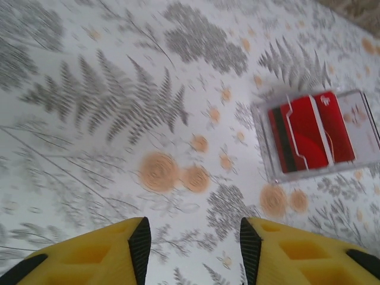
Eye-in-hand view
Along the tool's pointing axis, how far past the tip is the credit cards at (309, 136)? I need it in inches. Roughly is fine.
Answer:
7 inches
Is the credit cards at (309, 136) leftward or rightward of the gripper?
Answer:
right
